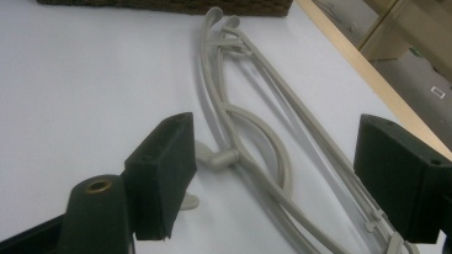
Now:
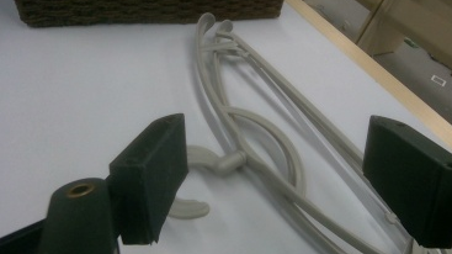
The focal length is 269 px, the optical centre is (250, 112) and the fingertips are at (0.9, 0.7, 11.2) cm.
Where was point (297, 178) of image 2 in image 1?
[285, 180]
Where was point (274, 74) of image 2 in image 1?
[274, 75]
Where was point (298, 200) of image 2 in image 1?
[283, 201]
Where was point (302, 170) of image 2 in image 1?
[291, 173]
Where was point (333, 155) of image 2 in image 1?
[322, 161]
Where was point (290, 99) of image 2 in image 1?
[286, 100]
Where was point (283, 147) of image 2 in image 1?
[276, 149]
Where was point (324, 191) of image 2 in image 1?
[309, 195]
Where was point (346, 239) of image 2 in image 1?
[324, 243]
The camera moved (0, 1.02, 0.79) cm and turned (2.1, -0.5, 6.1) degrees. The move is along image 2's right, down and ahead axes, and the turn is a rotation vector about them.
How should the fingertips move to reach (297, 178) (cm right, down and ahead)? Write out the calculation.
In image 1: (285, 180)
Lens distortion: small
With the camera's turn undone = (285, 180) rotated by (-2.1, 0.5, -6.1) degrees = (295, 186)
Parallax in y = 186 - 178 = 8 px, too small to triangulate
Estimated depth ≈ 24.6 cm
Right of the camera = (x - centre x) * depth / focal length = (297 - 250) * 24.6 / 269 = 4.3 cm
Down from the camera = (y - centre y) * depth / focal length = (178 - 112) * 24.6 / 269 = 6.0 cm
Offset = (right, down, depth) - fingertips = (4.3, 6.0, 24.6) - (0.9, 0.7, 11.2) = (3.4, 5.3, 13.4) cm
Between the fingers? no
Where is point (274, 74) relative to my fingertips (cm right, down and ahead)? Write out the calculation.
In image 1: (274, 75)
Lens distortion: small
With the camera's turn undone = (274, 75) rotated by (-2.1, 0.5, -6.1) degrees = (273, 83)
Parallax in y = 83 - 74 = 9 px, too small to triangulate
Estimated depth ≈ 34.3 cm
Right of the camera = (x - centre x) * depth / focal length = (274 - 250) * 34.3 / 269 = 3.1 cm
Down from the camera = (y - centre y) * depth / focal length = (74 - 112) * 34.3 / 269 = -4.8 cm
Offset = (right, down, depth) - fingertips = (3.1, -4.8, 34.3) - (0.9, 0.7, 11.2) = (2.2, -5.5, 23.1) cm
Between the fingers? no
